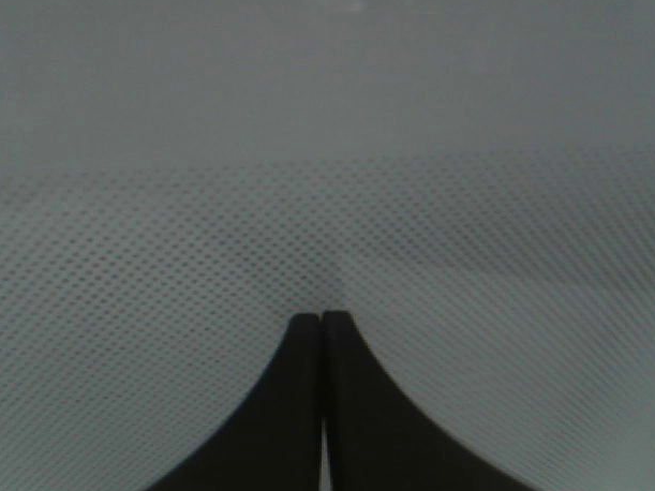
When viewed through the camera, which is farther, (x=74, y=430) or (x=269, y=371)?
(x=74, y=430)

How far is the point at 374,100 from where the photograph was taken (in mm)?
118

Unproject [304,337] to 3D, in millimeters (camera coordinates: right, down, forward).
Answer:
(-4, 18, 104)

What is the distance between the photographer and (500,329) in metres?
0.142

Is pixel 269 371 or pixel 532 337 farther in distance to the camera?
pixel 532 337

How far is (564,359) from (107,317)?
0.395ft

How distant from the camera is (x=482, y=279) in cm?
13.7

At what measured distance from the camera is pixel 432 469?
2.54 inches

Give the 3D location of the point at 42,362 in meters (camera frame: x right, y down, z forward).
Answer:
(-0.067, 0.028, 0.127)

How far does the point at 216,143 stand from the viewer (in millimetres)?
117

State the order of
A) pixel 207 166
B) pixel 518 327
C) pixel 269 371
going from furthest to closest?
pixel 518 327, pixel 207 166, pixel 269 371

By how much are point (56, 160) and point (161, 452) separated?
7.7cm

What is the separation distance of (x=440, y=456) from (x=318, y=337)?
4.1 cm

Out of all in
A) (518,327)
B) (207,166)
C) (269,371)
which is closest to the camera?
(269,371)

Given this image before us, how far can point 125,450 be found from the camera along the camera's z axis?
13.7 centimetres

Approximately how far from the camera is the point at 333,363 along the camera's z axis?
9.5 centimetres

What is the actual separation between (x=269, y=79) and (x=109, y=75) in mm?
33

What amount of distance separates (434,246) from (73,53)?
9.2 cm

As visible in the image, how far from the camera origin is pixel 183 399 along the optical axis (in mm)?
135

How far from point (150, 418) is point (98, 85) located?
8.0cm

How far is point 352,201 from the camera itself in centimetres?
12.7

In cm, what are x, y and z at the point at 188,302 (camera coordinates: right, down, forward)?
(-3.4, 1.4, 12.9)
